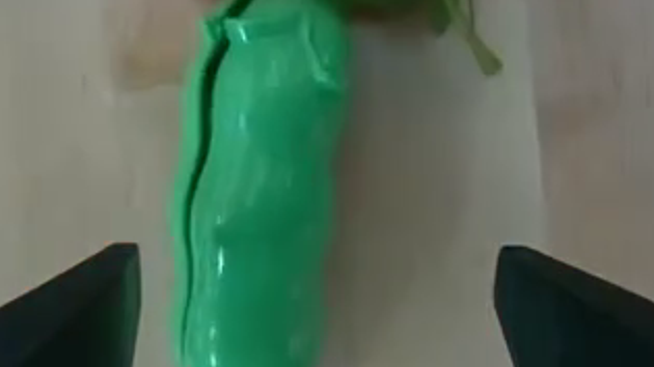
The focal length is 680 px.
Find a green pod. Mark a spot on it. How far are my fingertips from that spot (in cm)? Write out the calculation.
Where the fingertips would meet: pixel (321, 276), depth ≈ 11.0 cm
Green pod: pixel (268, 86), depth ≈ 12.3 cm
Ahead = object depth - fingertip depth = 12.3 - 11.0 = 1.3 cm
Right of the fingertips ≈ -0.8 cm
Down from the fingertips ≈ -3.2 cm
Straight-line distance = √(ahead² + right² + down²) = √(1.3² + (-0.8)² + (-3.2)²) = 3.5 cm
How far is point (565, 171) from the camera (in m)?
0.14
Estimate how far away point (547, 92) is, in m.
0.14
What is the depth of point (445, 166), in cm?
14.4
